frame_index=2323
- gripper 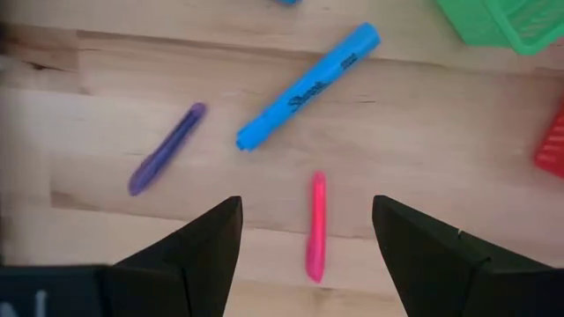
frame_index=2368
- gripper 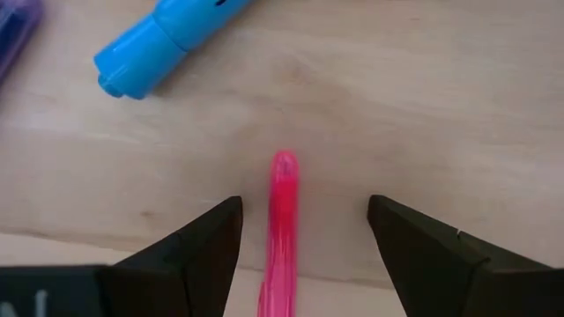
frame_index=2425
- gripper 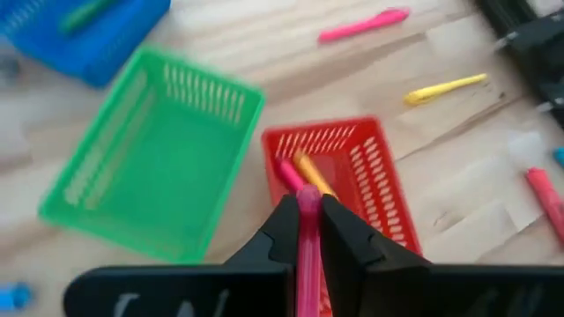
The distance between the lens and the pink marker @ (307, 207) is 3.9in.
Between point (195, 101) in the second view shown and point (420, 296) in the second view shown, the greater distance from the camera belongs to point (195, 101) in the second view shown.
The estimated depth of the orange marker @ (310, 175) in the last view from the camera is 10.8in.
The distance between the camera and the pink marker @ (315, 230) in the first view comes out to 8.8in.
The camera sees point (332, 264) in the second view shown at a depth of 4.4in.
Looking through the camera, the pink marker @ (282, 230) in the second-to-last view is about 4.2in away.
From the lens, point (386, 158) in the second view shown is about 4.0in away.
